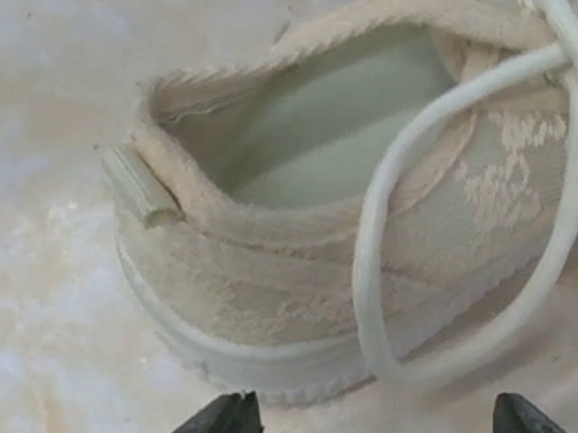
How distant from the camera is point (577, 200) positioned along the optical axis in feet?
0.498

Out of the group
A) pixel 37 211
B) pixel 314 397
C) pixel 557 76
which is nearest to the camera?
pixel 557 76

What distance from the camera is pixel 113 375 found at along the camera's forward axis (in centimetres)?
22.0

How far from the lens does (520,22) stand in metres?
0.158

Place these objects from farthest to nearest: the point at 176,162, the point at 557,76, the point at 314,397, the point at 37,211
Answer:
the point at 37,211 → the point at 314,397 → the point at 557,76 → the point at 176,162

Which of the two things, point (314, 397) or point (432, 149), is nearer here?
point (432, 149)

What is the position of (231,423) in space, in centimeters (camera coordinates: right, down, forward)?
(-0.9, 3.3, 12.5)

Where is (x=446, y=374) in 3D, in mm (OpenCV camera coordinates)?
(34, 34, 165)

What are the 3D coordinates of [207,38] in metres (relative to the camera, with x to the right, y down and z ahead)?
(-0.023, -0.053, 0.249)

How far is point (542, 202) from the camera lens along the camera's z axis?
0.161m

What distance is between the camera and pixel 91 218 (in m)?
0.235

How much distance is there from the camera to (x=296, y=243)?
147mm

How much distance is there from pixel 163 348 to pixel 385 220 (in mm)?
98

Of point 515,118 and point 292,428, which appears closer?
point 515,118

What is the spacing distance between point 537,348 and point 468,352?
53 millimetres

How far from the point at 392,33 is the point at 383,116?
18 millimetres

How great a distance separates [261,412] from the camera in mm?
211

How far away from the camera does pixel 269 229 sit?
14.4 centimetres

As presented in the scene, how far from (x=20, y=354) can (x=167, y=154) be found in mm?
109

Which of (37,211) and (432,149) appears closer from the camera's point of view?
(432,149)

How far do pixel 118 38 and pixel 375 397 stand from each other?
0.437 feet

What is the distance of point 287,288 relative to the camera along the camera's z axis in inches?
6.05

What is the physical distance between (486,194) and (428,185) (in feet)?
0.044
